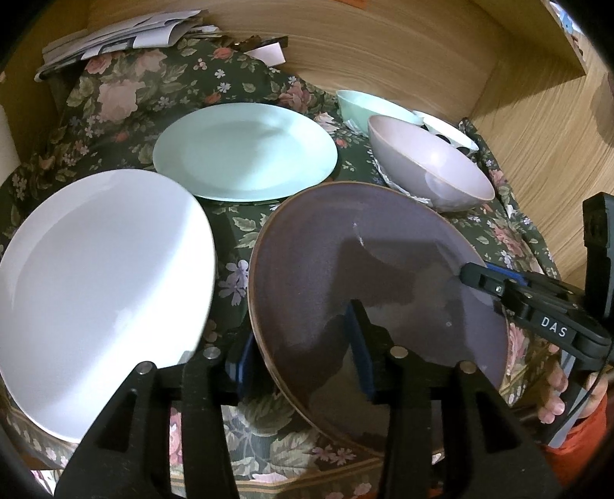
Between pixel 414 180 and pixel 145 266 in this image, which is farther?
pixel 414 180

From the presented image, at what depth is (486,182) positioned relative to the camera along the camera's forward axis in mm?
207

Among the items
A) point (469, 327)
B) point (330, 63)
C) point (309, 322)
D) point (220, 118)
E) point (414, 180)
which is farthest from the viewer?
point (330, 63)

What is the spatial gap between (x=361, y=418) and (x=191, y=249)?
12.5cm

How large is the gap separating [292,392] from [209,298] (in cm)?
5.7

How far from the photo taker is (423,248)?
0.189 metres

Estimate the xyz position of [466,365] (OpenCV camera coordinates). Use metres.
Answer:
(0.057, 0.042, 0.064)

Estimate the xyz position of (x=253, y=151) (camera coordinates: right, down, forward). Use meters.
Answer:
(-0.054, -0.099, 0.223)

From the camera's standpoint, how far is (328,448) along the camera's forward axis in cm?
9.2

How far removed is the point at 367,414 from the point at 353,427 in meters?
0.011

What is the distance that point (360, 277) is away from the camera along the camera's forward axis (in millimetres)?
155

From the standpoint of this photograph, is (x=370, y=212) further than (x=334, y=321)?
Yes

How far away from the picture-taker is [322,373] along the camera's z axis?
9.9 cm

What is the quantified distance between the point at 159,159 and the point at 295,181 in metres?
0.129

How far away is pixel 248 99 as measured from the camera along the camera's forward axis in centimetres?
25.0

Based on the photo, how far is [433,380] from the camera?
66mm

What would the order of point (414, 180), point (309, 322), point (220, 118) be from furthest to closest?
point (220, 118), point (414, 180), point (309, 322)

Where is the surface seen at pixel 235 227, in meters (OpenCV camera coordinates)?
(-0.049, -0.015, 0.158)

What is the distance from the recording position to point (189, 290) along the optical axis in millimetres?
110

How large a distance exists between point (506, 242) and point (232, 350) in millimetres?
330

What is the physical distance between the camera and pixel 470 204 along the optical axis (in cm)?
17.4

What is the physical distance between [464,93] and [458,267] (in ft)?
1.440

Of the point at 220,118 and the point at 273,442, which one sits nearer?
the point at 273,442
